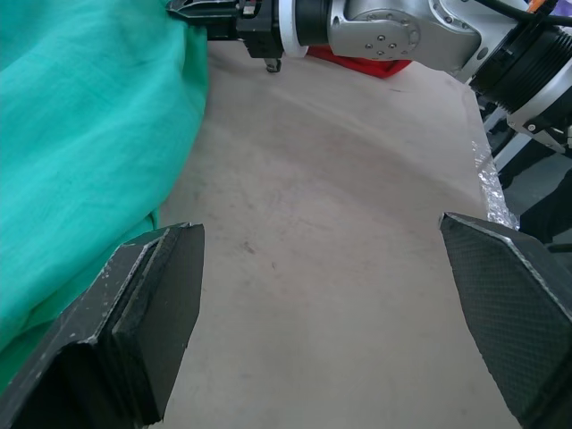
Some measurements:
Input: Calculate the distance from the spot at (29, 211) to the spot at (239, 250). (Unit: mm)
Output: 92 mm
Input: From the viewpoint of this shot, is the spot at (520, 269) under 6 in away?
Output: Yes
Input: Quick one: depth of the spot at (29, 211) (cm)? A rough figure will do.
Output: 13 cm
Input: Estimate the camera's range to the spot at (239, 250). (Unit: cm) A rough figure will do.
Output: 18 cm
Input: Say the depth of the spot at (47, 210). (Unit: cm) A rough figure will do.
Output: 13 cm
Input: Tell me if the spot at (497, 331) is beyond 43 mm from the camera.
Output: Yes
